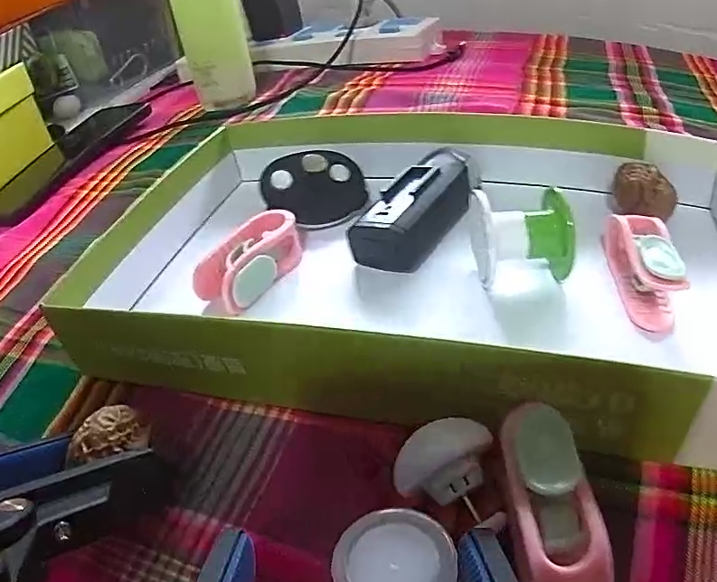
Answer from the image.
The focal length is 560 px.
From the surface at (424, 543) to the surface at (358, 231) it is 12 centimeters.
The estimated depth of the surface at (117, 562) from the camera is 13 centimeters.
From the viewpoint of this photo, the surface at (424, 543) is 11 centimeters away.
A string stretched from the surface at (207, 398) to the surface at (327, 522) would measure 6 centimeters.
The estimated depth of the surface at (327, 522) from the camera is 13 centimeters.
